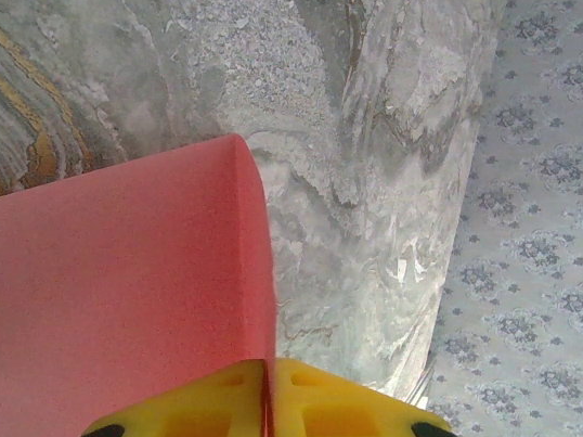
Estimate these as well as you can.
Measure the sideways offset of the sheet at (103, 308) from the jaws. Report lengths in centimetres. Format: JSON Positive means left.
Answer:
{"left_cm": 4.1}
From where this photo was taken, how far away is the sheet at (103, 308) (centimetres)? Format: JSON
Answer:
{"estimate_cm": 10.8}
Seen from my wrist camera, is the sheet at (103, 308) above or below my line, and how far (centimetres)? Format: JSON Use signs: + is down.
Answer:
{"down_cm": -0.5}
